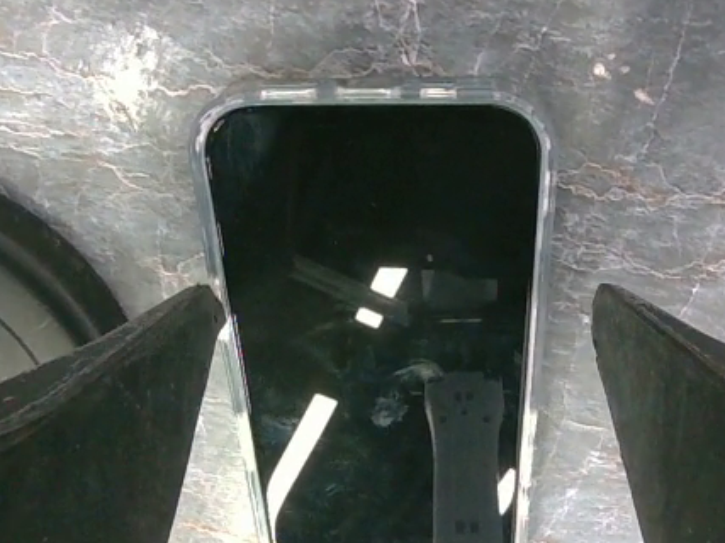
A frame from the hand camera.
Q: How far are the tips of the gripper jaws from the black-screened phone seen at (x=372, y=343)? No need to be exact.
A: I estimate 2 cm.
